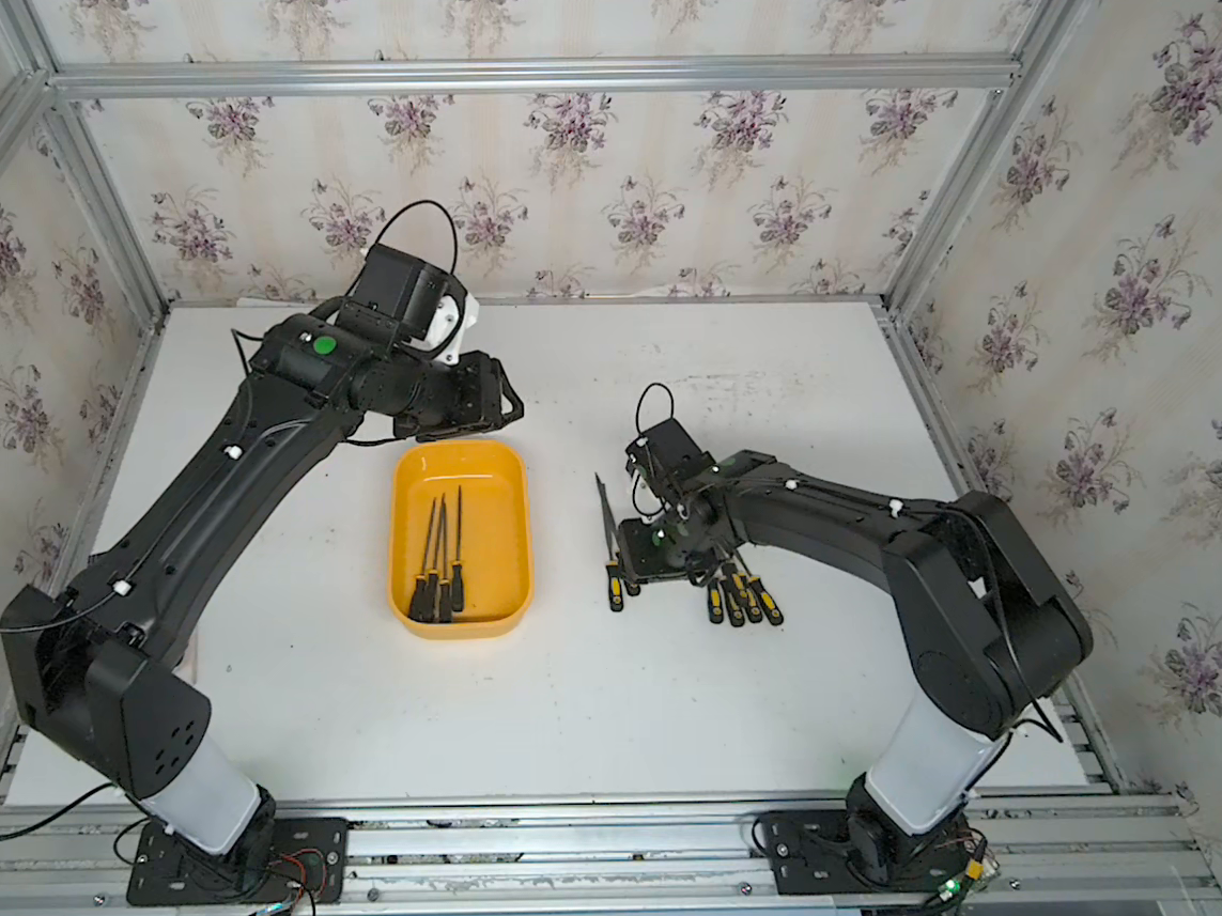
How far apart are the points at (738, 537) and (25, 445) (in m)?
0.832
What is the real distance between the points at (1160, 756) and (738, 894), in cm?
46.6
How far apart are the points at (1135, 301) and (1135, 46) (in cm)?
26.4
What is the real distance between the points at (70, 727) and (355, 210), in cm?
82.4
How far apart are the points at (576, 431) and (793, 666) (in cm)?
39.4
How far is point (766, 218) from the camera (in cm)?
117.6
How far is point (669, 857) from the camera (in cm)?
76.4
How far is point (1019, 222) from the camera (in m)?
1.013
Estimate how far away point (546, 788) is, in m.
0.796
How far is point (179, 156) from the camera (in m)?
1.069
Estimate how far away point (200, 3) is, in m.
0.919
